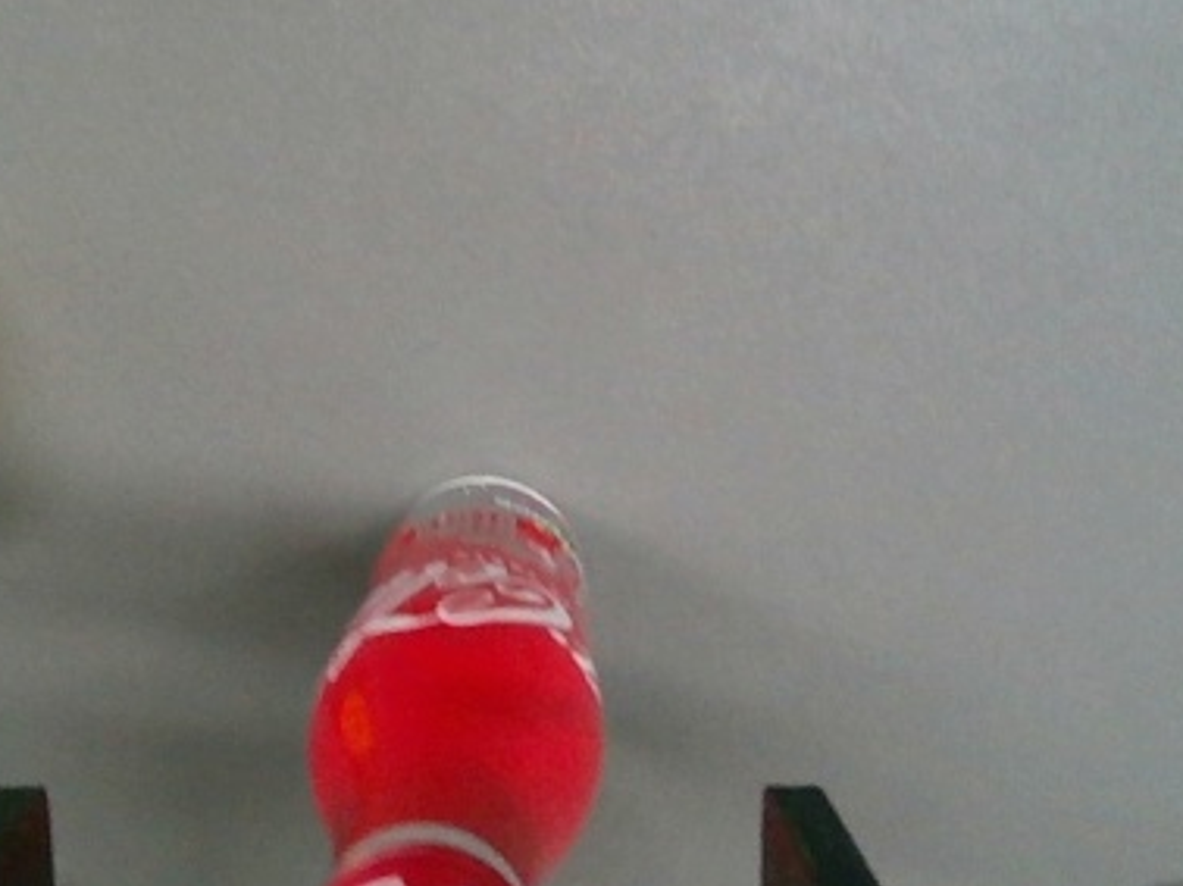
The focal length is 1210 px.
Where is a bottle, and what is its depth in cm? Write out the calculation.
Location: (458, 705)
Opposite edges: (317, 795), (589, 807)
Span in pixels = √((589 − 317)² + (807 − 795)²) = 272 px
Actual span ≈ 4.1 cm
Distance from the camera = focal length × actual span / span in pixels = 1210 × 4.1 / 272 = 18.2 cm
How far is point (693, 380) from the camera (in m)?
0.306
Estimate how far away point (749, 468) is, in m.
0.308
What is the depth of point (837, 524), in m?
0.309
